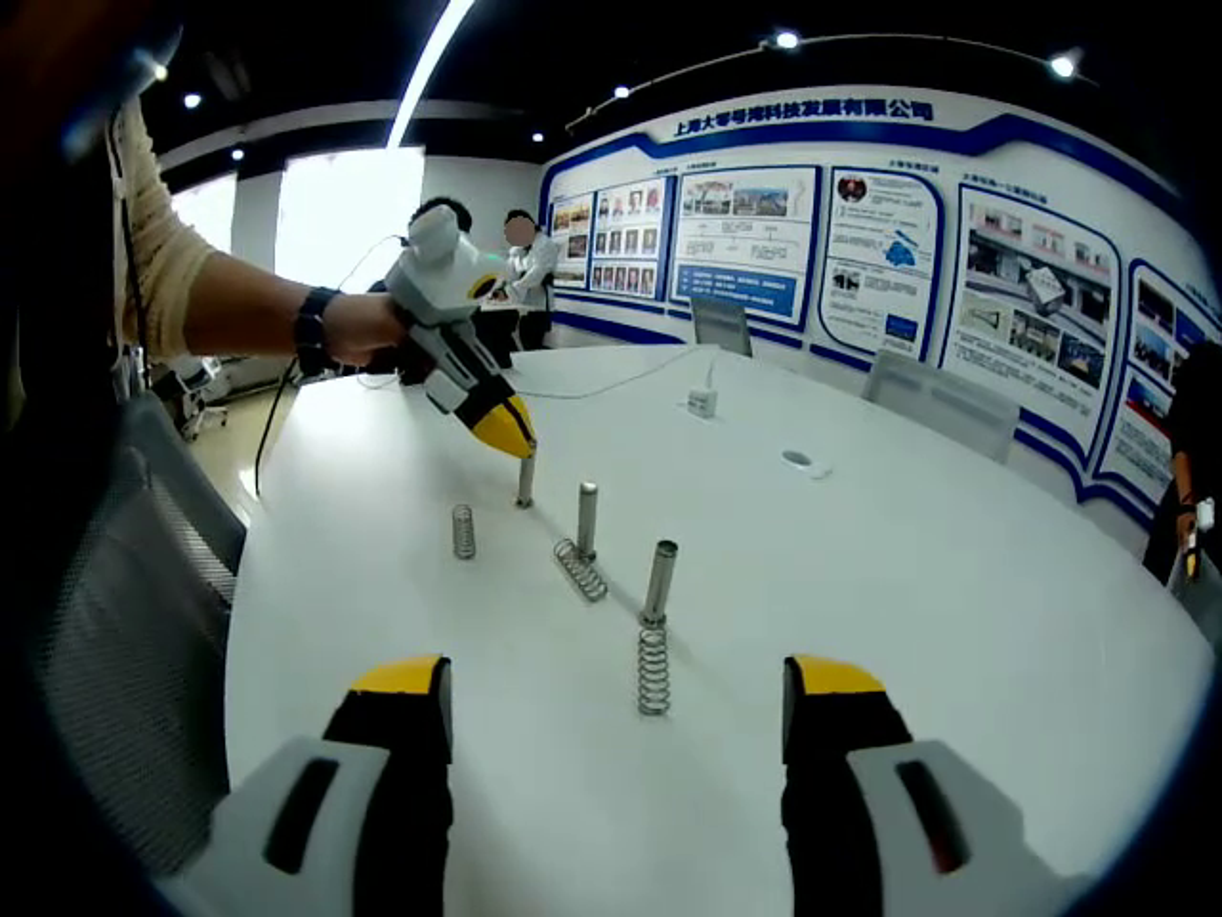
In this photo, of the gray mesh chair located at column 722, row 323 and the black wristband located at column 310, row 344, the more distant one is the gray mesh chair.
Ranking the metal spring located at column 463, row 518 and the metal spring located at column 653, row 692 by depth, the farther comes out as the metal spring located at column 463, row 518.
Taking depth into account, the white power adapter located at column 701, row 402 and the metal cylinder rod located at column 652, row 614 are 39.7 centimeters apart.
